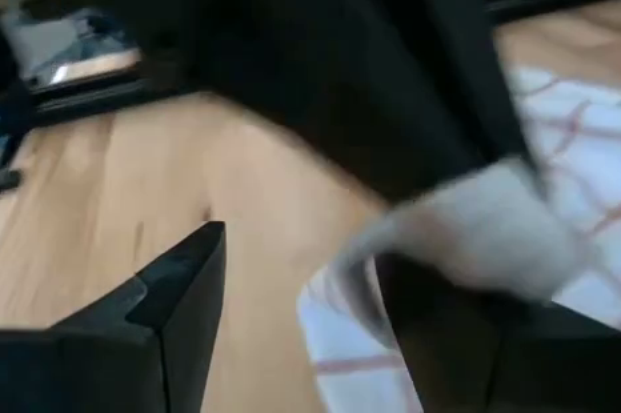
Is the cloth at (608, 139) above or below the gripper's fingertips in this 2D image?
Above
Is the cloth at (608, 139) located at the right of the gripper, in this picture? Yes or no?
Yes
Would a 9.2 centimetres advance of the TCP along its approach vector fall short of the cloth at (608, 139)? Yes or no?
Yes
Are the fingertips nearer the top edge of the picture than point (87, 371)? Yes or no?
Yes
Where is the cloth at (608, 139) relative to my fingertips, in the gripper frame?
Right 24.2 centimetres; down 3.0 centimetres; forward 20.8 centimetres
